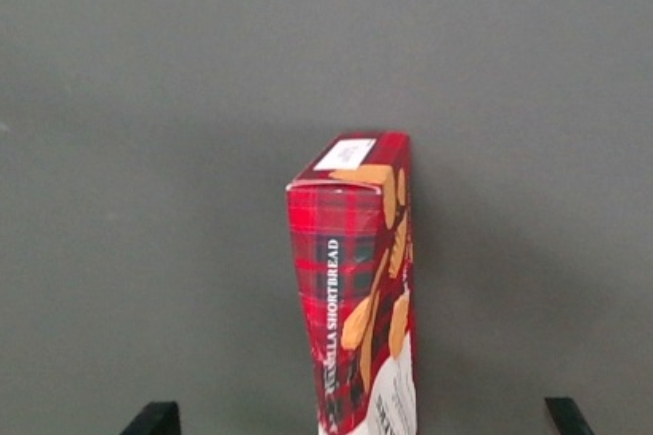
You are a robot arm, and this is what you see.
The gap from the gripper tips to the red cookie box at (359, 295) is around twelve centimetres.
